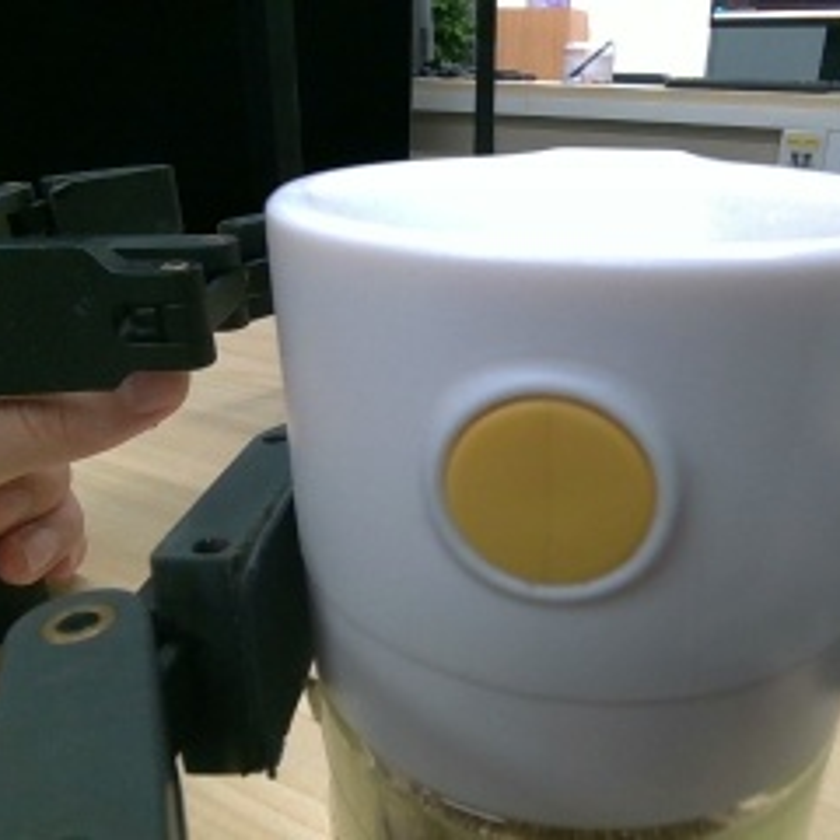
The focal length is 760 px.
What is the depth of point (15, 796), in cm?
4.9
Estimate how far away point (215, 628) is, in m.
0.069
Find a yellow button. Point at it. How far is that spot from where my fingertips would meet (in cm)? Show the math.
Where the fingertips would meet: at (558, 461), depth ≈ 11.2 cm
Yellow button: at (547, 477), depth ≈ 5.6 cm
Forward = object depth - fingertip depth = 5.6 - 11.2 = -5.6 cm
Right of the fingertips ≈ -0.5 cm
Down from the fingertips ≈ -0.2 cm
Straight-line distance = √(forward² + right² + down²) = √((-5.6)² + (-0.5)² + (-0.2)²) = 5.6 cm
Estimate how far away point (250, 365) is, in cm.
38.4
